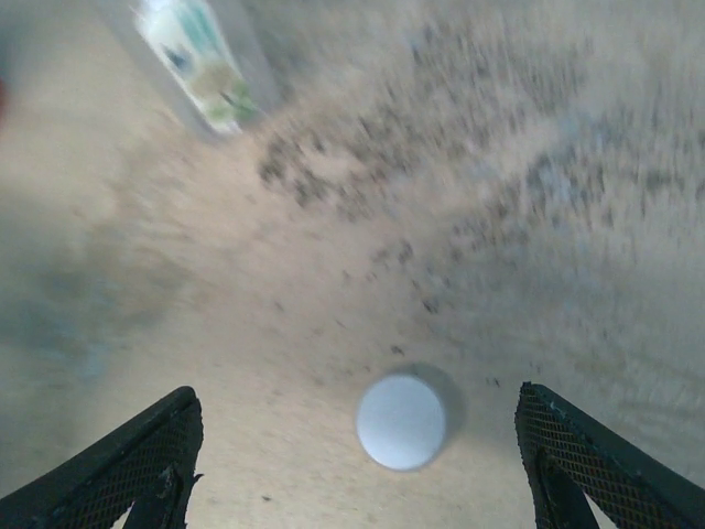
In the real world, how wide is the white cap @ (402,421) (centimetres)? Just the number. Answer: 3.8
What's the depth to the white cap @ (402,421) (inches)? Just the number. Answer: 7.0
